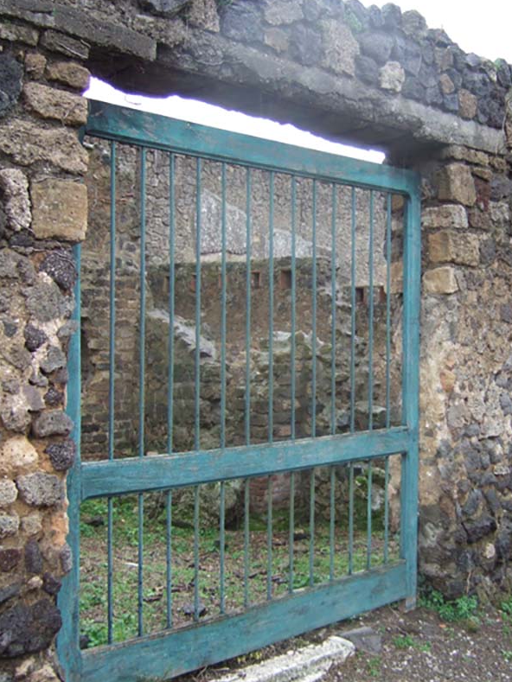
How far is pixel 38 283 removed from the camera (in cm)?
248

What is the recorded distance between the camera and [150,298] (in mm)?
8373

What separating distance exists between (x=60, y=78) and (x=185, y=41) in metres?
0.57

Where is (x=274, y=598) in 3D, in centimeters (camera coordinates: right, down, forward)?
(9, 118, 338)

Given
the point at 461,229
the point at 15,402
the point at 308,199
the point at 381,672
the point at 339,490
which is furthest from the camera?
the point at 308,199

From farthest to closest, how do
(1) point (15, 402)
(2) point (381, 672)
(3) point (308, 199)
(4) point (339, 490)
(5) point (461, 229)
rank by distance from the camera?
(3) point (308, 199), (4) point (339, 490), (5) point (461, 229), (2) point (381, 672), (1) point (15, 402)

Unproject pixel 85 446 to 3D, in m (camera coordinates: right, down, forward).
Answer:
(-1.80, 1.11, 7.83)

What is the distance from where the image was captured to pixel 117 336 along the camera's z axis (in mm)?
7957

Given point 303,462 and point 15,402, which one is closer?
point 15,402

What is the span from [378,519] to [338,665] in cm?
175

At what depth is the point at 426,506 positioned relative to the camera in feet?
12.8

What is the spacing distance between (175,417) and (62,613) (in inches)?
154

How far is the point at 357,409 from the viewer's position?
5587 mm

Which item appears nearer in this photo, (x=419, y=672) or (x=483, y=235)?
(x=419, y=672)

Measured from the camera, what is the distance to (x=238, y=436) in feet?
20.3

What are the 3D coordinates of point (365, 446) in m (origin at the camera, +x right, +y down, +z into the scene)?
(0.55, 0.53, 3.69)

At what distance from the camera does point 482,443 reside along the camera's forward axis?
4052mm

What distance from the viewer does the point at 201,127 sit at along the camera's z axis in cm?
307

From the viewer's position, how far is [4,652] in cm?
240

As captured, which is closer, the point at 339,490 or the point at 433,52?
the point at 433,52

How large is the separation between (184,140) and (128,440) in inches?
209

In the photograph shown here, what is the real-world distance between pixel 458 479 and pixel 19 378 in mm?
2459

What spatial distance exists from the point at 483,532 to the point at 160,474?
6.62 feet
